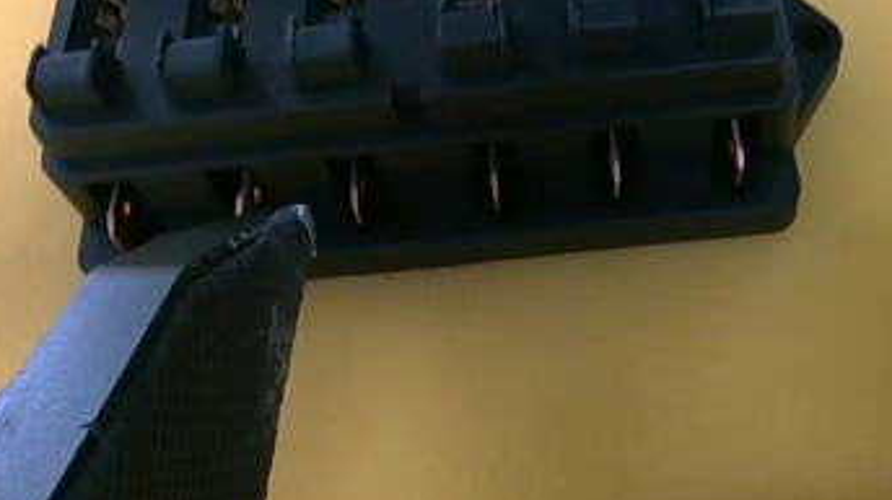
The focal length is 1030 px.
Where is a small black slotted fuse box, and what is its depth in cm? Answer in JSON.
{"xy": [481, 63], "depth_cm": 11.5}
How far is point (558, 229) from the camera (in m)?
0.13
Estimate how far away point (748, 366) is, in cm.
12.5
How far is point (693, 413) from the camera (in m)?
0.12
